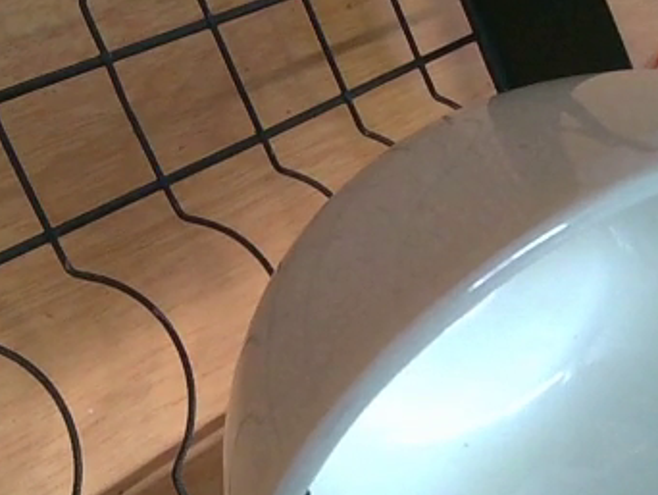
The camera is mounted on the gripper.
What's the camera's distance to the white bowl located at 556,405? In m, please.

About 0.156 m

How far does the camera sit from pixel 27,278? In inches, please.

About 8.1 in

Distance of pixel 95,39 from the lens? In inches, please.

About 8.0 in

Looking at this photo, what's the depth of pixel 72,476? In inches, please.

About 8.1 in

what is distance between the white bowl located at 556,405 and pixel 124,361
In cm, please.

About 12.3 cm

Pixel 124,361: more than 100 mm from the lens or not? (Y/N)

Y

